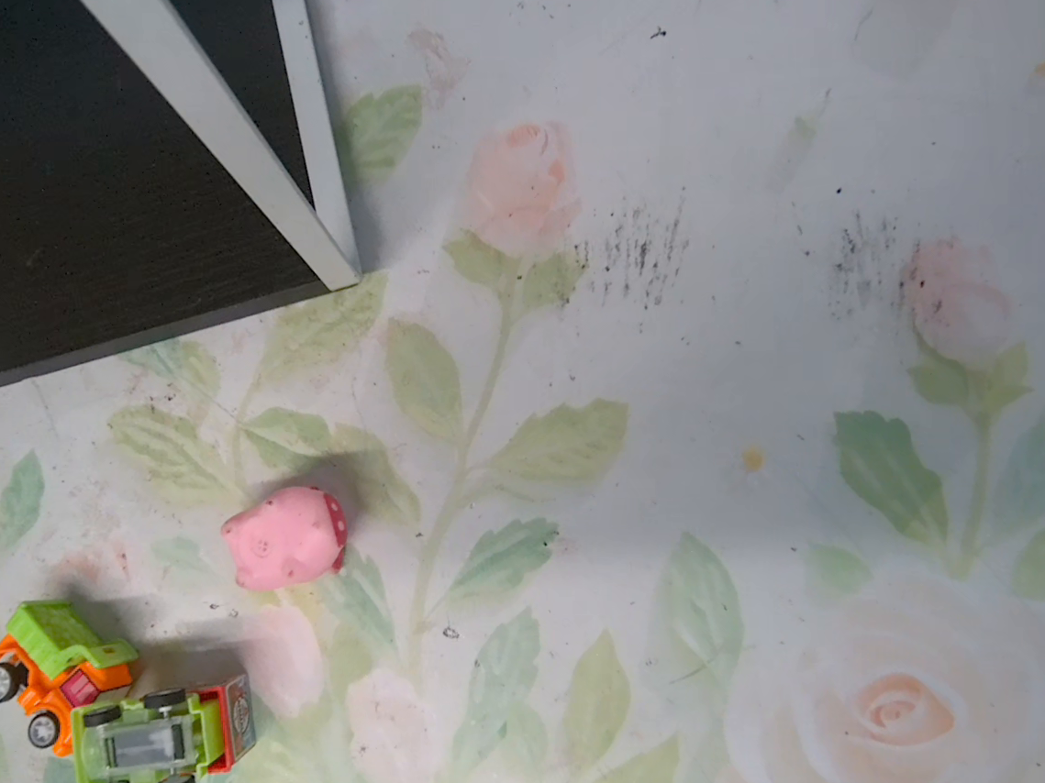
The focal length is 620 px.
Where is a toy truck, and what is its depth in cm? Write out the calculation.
Location: (56, 665)
Opposite edges: (2, 641), (93, 703)
Apparent size = sqrt((93 - 2)**2 + (703 - 641)**2) = 110 px
True size ~ 4.1 cm
Depth = focal length * true size / apparent size = 620 * 4.1 / 110 = 23.1 cm
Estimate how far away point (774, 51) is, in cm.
23.1
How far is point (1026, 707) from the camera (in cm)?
21.1
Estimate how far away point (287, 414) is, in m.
0.242
